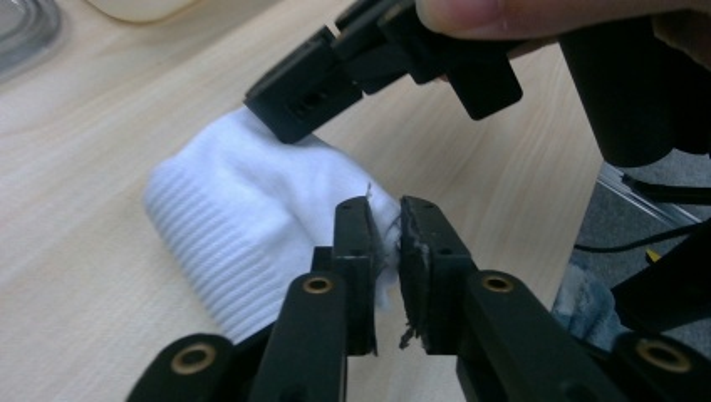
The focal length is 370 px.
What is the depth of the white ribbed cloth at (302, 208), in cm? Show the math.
Real span: about 7.0 cm
Endpoints: (192, 282), (362, 169)
Span in the image = sqrt((362 - 192)^2 + (282 - 169)^2) = 204 px
Depth = focal length * real span / span in the image = 370 * 7.0 / 204 = 12.7 cm
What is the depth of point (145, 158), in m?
0.17
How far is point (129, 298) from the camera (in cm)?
14.0
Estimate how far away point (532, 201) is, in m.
0.20
